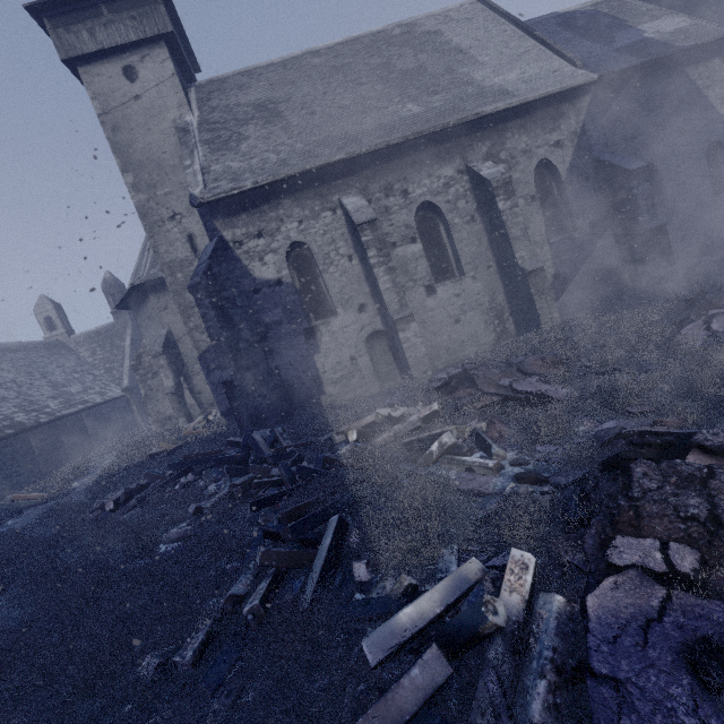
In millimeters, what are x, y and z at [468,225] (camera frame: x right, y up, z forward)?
(3516, 4483, 11906)

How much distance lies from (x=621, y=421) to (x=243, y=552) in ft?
17.8

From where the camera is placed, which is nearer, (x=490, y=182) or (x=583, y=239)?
(x=490, y=182)

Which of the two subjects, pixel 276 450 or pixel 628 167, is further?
pixel 628 167

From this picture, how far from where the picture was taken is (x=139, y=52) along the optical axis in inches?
493

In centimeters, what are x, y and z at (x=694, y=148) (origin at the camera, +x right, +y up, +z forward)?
(1198, 769, 1306)

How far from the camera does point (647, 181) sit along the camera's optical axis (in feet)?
37.1

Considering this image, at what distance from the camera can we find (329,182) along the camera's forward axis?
36.9 ft

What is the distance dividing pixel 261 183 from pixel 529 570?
11.0m

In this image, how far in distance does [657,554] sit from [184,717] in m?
3.60

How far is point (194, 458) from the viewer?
9656 millimetres

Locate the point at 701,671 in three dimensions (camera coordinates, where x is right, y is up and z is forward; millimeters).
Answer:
(1675, -1525, 1784)

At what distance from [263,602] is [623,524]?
3.10 meters

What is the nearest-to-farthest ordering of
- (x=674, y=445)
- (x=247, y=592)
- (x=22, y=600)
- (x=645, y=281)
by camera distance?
(x=674, y=445)
(x=247, y=592)
(x=22, y=600)
(x=645, y=281)

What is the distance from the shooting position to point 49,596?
16.4 ft

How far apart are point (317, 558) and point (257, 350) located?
8102 millimetres

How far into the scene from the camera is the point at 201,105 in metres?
13.4

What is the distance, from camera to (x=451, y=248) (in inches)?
482

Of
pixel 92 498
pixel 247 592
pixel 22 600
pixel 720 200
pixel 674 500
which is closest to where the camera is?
pixel 674 500

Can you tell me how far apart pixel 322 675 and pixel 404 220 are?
11.4 metres

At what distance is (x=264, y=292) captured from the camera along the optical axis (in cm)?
1127

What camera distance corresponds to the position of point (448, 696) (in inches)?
91.8

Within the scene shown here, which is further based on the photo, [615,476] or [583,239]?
[583,239]
